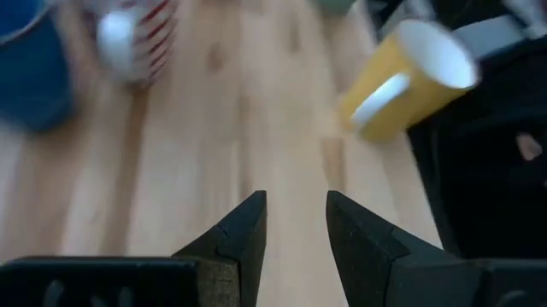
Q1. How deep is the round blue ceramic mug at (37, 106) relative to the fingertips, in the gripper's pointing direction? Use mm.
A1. The round blue ceramic mug at (37, 106) is 99 mm ahead.

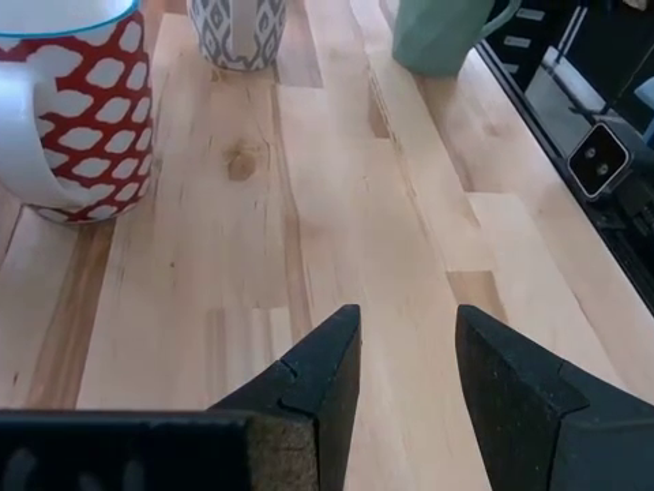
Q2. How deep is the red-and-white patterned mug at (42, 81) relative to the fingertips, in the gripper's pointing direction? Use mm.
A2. The red-and-white patterned mug at (42, 81) is 74 mm ahead.

